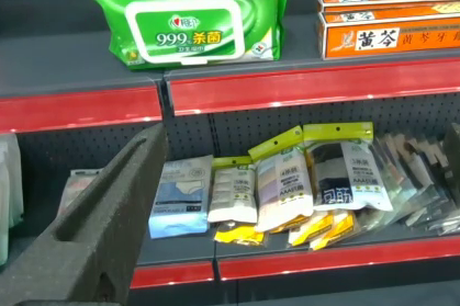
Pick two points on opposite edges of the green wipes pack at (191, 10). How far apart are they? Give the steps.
Real span ≈ 18.4 cm
Edge pixels: (105, 16), (285, 5)
Apparent span = √((285 − 105)² + (16 − 5)²) = 180 px
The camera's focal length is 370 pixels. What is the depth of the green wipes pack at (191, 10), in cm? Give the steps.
Depth = focal length × real span ÷ apparent span = 370 × 18.4 ÷ 180 = 37.8 cm
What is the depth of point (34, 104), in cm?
41.7
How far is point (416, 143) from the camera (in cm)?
86.3
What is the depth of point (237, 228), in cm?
74.7
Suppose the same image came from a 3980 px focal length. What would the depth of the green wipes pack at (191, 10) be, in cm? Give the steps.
Depth = focal length × real span ÷ apparent span = 3980 × 18.4 ÷ 180 = 406.8 cm
